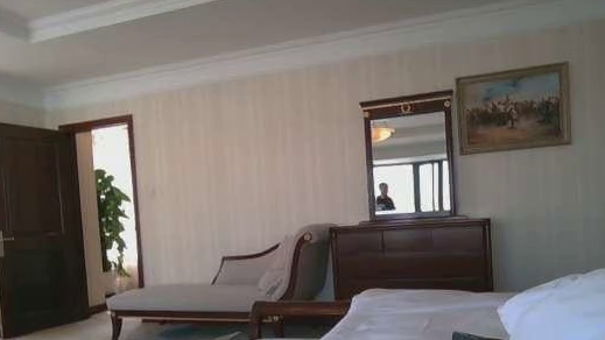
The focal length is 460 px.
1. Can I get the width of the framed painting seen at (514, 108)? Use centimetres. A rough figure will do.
80 cm.
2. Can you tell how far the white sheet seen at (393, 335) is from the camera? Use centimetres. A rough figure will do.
122 cm.
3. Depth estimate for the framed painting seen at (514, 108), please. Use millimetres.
3514 mm.
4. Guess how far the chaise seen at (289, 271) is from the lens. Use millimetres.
3359 mm.
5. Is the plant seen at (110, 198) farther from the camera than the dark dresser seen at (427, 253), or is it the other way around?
The plant.
